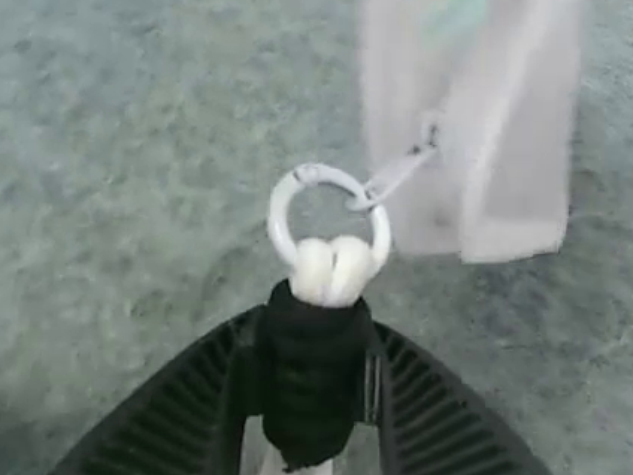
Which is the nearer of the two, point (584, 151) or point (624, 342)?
point (624, 342)

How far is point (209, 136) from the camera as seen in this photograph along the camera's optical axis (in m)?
0.29

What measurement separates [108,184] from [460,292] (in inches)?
5.79

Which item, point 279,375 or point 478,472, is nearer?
point 478,472

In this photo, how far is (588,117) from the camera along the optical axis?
0.35 meters

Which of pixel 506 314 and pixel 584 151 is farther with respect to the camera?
pixel 584 151

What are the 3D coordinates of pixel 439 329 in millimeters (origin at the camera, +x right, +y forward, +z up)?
(48, 260, -35)

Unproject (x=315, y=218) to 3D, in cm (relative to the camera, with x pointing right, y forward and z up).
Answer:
(0.0, 27.9, 0.8)

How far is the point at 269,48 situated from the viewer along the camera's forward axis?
1.084 ft

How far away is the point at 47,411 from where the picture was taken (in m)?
0.22

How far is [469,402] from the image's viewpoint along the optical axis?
103mm

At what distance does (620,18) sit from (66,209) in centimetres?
34.8

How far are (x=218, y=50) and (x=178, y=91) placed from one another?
35 millimetres

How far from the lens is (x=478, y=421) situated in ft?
0.32

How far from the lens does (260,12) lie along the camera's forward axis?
1.132ft

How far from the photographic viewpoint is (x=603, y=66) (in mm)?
378

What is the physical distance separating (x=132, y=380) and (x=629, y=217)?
0.760ft

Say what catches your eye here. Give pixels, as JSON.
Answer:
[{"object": "pouch", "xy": [476, 59]}]
